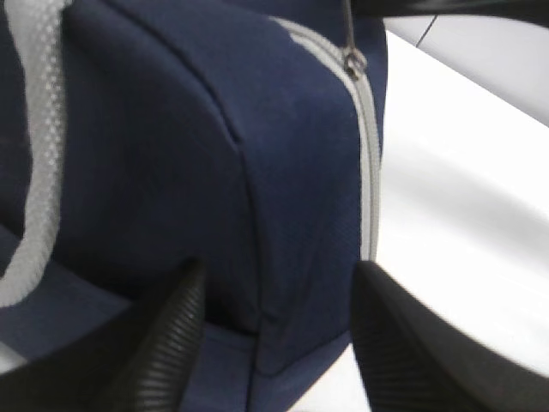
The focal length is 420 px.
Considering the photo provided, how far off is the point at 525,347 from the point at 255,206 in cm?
36.1

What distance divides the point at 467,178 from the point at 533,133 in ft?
0.590

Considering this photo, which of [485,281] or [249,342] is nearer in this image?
[249,342]

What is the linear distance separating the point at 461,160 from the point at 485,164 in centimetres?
3.5

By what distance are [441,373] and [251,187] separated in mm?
53

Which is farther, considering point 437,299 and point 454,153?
point 454,153

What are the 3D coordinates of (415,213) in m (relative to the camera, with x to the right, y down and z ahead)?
(0.139, 0.021, 0.418)

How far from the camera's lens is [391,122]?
49.6 centimetres

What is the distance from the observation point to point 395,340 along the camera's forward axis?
0.087m

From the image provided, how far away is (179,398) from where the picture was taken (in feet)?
0.321

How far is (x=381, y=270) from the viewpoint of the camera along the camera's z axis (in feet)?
0.369

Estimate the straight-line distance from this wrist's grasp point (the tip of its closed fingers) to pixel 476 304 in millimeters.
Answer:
313

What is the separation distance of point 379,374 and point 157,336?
5.1cm

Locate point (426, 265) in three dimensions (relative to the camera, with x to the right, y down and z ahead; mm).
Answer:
(137, 66, 382)

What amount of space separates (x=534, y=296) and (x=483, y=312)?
69mm

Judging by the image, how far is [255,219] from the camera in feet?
0.336

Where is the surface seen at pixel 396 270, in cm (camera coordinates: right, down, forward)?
(10.6, 6.8, 36.8)

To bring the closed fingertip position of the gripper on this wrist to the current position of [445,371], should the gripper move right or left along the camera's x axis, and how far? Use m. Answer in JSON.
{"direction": "right", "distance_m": 0.024}

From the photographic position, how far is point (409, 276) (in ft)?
1.210

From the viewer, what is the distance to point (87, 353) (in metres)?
0.069

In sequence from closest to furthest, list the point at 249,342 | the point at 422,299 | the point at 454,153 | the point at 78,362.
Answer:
the point at 78,362
the point at 249,342
the point at 422,299
the point at 454,153

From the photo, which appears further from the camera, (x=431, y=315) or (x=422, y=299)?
(x=422, y=299)

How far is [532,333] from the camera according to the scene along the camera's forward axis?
0.370m

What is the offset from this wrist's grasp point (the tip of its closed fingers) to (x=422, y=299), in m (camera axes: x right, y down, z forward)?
(0.122, 0.055, 0.239)

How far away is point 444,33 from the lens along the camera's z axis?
2.171 feet

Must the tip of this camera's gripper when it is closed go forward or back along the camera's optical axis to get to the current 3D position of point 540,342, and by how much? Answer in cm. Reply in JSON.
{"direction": "forward", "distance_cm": 24.7}

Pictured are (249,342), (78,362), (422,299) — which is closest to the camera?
(78,362)
